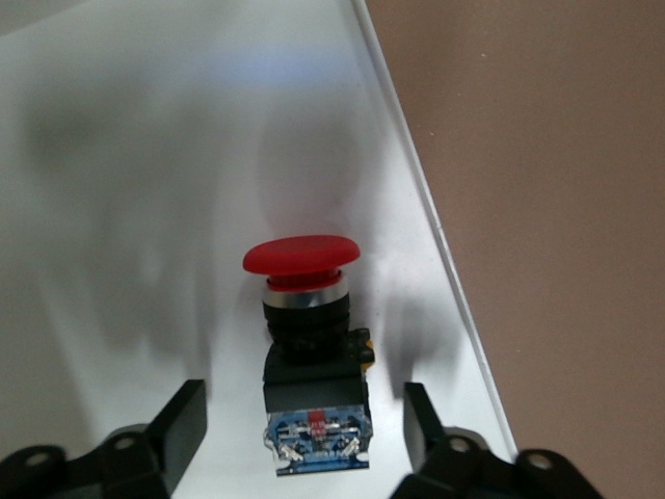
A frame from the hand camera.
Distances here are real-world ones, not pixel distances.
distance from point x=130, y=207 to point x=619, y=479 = 24.8 cm.
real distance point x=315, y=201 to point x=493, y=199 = 7.5 cm.
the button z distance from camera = 13.4 cm.
